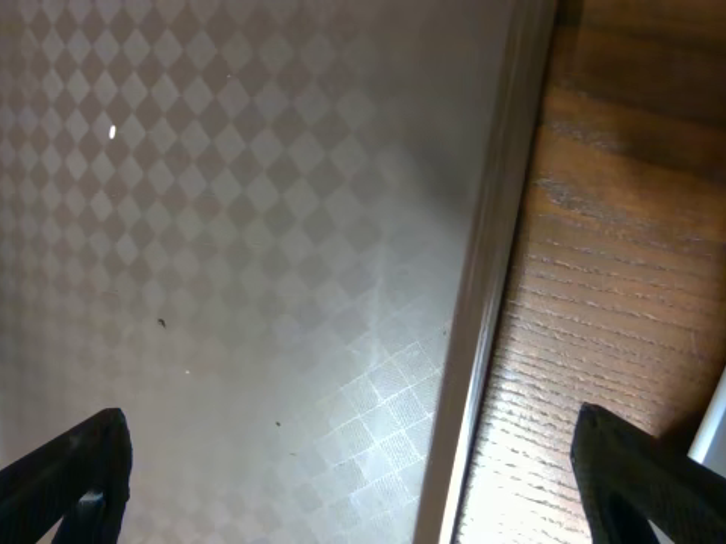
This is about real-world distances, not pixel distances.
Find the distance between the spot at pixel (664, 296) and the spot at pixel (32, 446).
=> Best guess: 0.321 m.
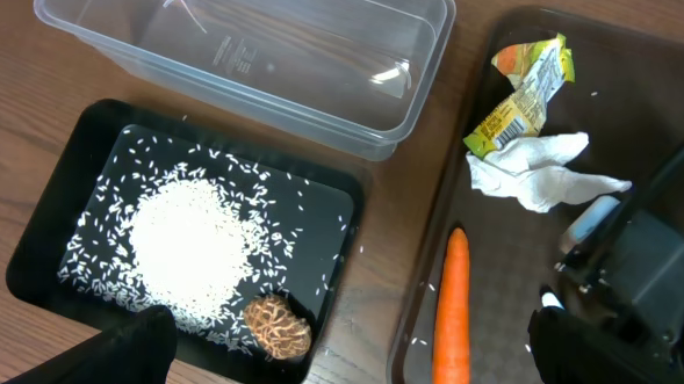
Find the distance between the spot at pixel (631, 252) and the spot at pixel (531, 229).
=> Best guess: 0.132 m.
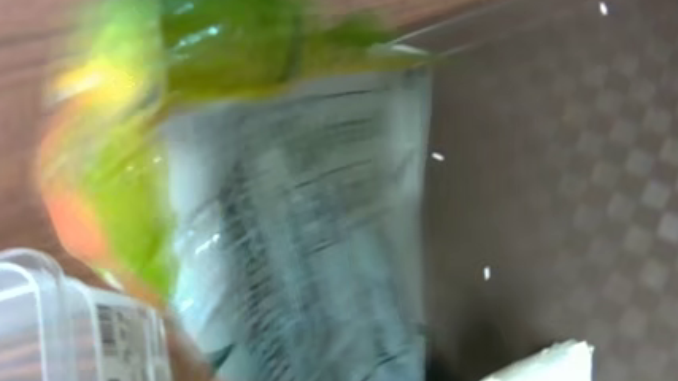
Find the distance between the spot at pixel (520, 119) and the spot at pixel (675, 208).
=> Best guess: 0.087 m.
